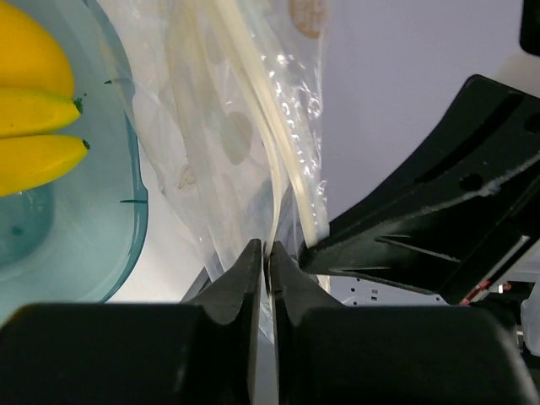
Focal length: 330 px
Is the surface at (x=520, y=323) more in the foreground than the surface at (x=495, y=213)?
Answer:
No
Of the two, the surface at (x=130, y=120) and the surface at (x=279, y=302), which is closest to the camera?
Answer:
The surface at (x=279, y=302)
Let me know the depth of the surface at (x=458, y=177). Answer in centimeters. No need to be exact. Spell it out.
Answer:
Fourteen centimetres
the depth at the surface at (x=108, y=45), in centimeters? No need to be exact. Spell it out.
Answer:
Twenty-six centimetres
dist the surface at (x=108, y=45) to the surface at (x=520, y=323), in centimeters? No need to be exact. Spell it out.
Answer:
Fifty-six centimetres
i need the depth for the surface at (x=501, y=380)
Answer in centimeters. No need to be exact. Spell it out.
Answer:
Three centimetres
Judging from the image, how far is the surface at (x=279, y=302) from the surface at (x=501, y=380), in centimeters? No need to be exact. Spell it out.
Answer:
Six centimetres
